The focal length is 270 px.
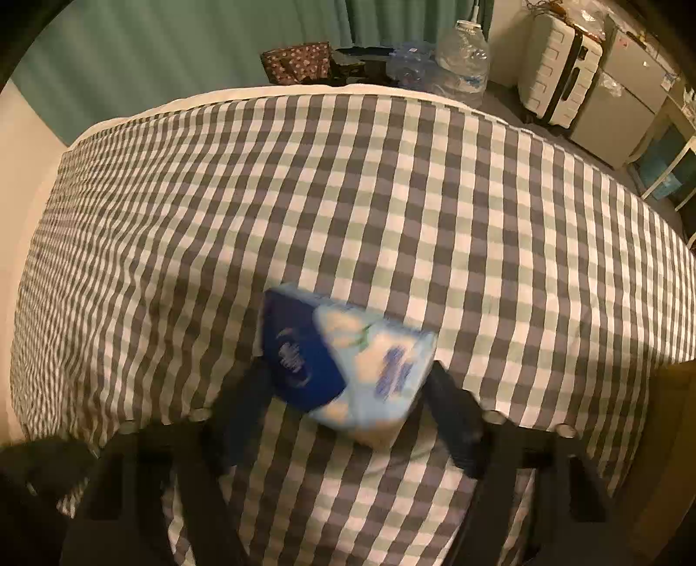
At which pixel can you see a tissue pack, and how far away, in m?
(349, 365), 0.093 m

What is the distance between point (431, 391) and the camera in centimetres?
9.6

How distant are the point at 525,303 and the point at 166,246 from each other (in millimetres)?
233

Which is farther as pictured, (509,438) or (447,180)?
(447,180)

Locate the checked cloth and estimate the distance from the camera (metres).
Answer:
[392,195], 0.145 metres

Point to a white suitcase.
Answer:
(561, 82)

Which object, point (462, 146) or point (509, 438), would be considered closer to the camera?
point (509, 438)

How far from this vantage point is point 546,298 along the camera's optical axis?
11.9cm

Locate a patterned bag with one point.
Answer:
(295, 60)

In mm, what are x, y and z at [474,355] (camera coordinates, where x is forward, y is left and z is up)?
(119, -63, -32)

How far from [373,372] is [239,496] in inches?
4.70

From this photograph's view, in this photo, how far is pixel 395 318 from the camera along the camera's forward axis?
13.0 centimetres

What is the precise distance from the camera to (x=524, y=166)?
0.132 m

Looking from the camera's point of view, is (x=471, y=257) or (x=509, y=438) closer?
(x=509, y=438)

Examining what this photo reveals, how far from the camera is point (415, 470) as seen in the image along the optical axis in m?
0.107

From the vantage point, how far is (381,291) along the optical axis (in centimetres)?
13.4

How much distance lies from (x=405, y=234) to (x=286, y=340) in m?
0.083

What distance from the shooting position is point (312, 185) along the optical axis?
15.5 cm

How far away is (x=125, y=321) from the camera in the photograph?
14.9 cm

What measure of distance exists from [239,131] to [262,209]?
3.30 inches

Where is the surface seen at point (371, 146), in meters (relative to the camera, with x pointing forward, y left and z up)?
(0.152, -0.015, 0.091)
